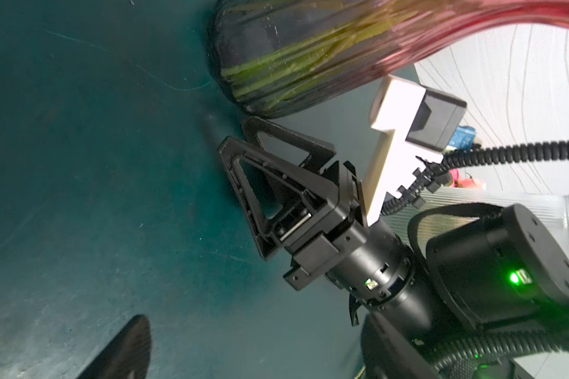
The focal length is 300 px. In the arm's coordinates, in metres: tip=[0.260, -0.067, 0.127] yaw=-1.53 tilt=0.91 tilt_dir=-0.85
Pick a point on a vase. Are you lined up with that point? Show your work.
Vase: pixel (340, 24)
Going straight down, the gripper lands at: (118, 265)
Gap right in the picture: about 0.084 m
Gap up in the picture: about 0.132 m
Picture right, in the arm's axes = (cos(yaw), sin(yaw)) = (cos(-1.53), sin(-1.53)) = (0.041, -0.999)
Picture up, in the arm's axes = (-sin(yaw), cos(yaw)) = (0.999, 0.041)
Move = gap right * picture right + gap up * picture up = 0.084 * (0.041, -0.999) + 0.132 * (0.999, 0.041) = (0.135, -0.079) m
Goal = tip + move = (0.260, -0.067) + (0.135, -0.079) = (0.395, -0.146) m
Length of the move = sqrt(0.135^2 + (-0.079)^2) = 0.156 m
Lined up (within 0.02 m)? 0.156 >= 0.02, so no
